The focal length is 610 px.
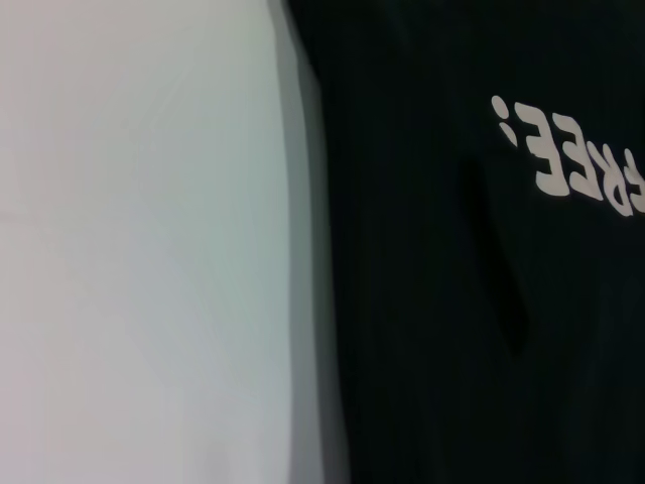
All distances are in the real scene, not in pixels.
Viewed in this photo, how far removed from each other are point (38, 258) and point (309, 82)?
12.5cm

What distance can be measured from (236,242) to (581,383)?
17.9cm

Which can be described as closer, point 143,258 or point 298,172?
point 143,258

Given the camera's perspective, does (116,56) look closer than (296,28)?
Yes

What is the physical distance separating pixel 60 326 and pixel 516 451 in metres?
0.176

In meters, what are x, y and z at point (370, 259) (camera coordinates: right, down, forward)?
(0.020, 0.005, 0.219)

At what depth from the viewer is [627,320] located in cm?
33.0

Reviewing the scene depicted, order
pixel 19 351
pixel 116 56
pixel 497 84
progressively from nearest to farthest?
pixel 19 351 < pixel 116 56 < pixel 497 84

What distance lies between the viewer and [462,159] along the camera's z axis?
0.917 feet

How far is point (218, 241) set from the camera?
0.617 feet

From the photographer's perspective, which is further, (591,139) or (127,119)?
(591,139)

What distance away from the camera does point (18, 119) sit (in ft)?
0.515

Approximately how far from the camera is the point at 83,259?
160mm

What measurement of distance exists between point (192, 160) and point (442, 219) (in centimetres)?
11.1

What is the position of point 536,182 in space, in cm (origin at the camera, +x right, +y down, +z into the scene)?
(11.3, -3.2, 31.6)

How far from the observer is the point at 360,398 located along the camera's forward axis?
0.662 ft

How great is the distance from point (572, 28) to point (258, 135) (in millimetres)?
305

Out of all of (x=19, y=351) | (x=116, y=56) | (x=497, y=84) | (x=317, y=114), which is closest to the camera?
(x=19, y=351)

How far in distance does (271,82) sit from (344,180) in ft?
0.145

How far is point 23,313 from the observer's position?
0.147 m

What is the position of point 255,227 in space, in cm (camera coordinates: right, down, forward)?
(-1.9, -0.6, 19.9)

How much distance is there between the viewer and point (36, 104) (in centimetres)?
16.1

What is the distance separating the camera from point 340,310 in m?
0.211
